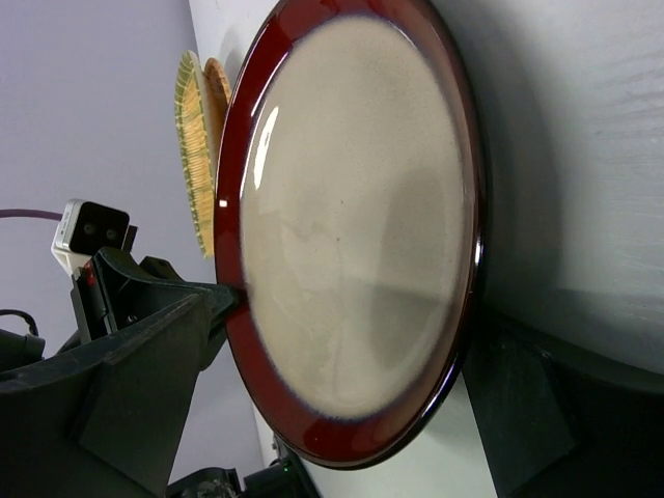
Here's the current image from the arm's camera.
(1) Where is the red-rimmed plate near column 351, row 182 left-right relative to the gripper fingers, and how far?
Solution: Probably 1 cm to the right.
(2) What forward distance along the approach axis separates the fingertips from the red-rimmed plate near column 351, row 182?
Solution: Approximately 5 cm.
